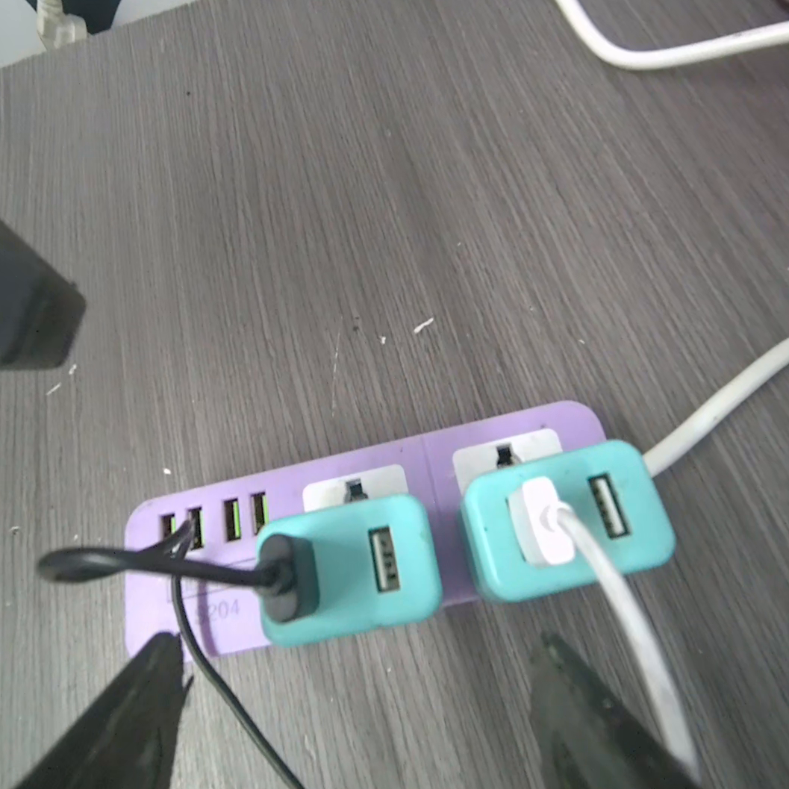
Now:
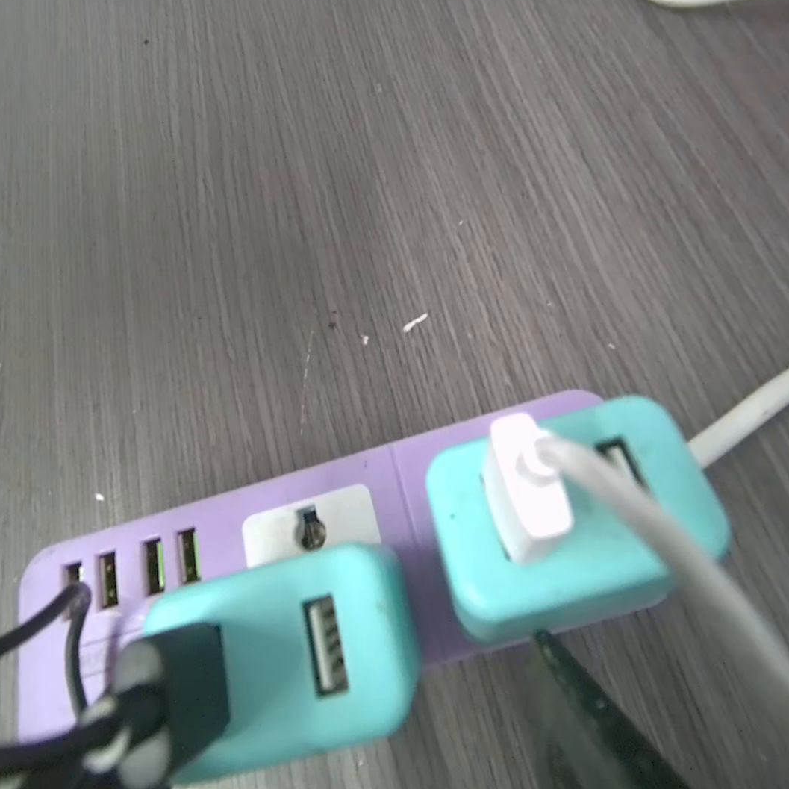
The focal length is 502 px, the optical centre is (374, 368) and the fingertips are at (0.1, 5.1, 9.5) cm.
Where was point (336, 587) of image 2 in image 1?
[391, 521]
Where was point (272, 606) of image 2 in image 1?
[347, 531]
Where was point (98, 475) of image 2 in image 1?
[165, 453]
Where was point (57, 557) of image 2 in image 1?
[155, 509]
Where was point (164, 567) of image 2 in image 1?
[240, 521]
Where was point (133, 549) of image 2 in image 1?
[216, 505]
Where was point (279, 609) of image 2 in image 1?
[352, 533]
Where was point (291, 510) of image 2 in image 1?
[342, 481]
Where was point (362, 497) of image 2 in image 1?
[398, 474]
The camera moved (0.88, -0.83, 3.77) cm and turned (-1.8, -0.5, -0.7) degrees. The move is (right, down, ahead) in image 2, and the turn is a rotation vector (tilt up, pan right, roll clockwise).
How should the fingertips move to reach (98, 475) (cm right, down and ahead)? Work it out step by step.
In image 1: (165, 453)
Lens distortion: small
Corrected for the turn = (165, 453) rotated by (1.8, 0.5, 0.7) degrees = (170, 434)
Shift in x = 170 − 98 = 72 px
Pixels from centre = 170 − 374 = -204 px
Depth = (focal length × move right − pixels from centre × move ahead) / shift = (502 × 0.88 − (-204) × 3.77) / 72 = (441.76 − (-769.08)) / 72 = 1210.84 / 72 = 16.8 cm
Right of the camera ≈ -9.2 cm
Down from the camera ≈ 3.3 cm
Offset = (right, down, depth) − fingertips = (-9.2, 3.3, 16.8) − (0.1, 5.1, 9.5) = (-9.3, -1.8, 7.3) cm
Is that point where the fingertips would close? no
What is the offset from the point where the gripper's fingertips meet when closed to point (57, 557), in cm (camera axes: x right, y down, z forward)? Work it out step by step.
In image 1: (155, 509)
Lens distortion: small
Corrected for the turn = (155, 509) rotated by (1.8, 0.5, 0.7) degrees = (160, 489)
Shift in x = 160 − 57 = 103 px
Pixels from centre = 160 − 374 = -214 px
Depth = (focal length × move right − pixels from centre × move ahead) / shift = (502 × 0.88 − (-214) × 3.77) / 103 = (441.76 − (-806.78)) / 103 = 1248.54 / 103 = 12.1 cm
Right of the camera ≈ -7.6 cm
Down from the camera ≈ 4.3 cm
Offset = (right, down, depth) − fingertips = (-7.6, 4.3, 12.1) − (0.1, 5.1, 9.5) = (-7.7, -0.8, 2.6) cm
Is that point where the fingertips would close? no
